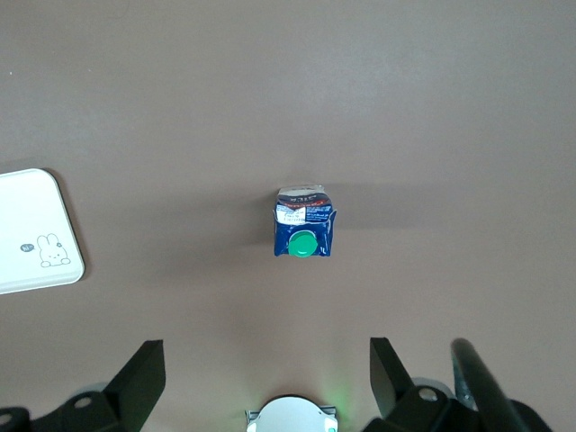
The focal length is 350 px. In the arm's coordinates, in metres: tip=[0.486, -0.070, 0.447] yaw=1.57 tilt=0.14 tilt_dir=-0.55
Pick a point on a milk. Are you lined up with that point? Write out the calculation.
Milk: pixel (304, 225)
Where the gripper would land: (294, 218)
Gap right in the picture ~ 0.012 m
Gap up in the picture ~ -0.009 m
Picture right, in the arm's axes = (cos(yaw), sin(yaw)) = (cos(1.57), sin(1.57)) = (0.001, 1.000)
Picture up, in the arm's axes = (-sin(yaw), cos(yaw)) = (-1.000, 0.001)
Move = gap right * picture right + gap up * picture up = 0.012 * (0.001, 1.000) + (-0.009) * (-1.000, 0.001) = (0.009, 0.012) m
Goal = tip + move = (0.486, -0.070) + (0.009, 0.012) = (0.495, -0.058) m
Distance to move = sqrt(0.009**2 + 0.012**2) = 0.015 m
Lined up (within 0.02 m)? 0.015 < 0.02, so yes
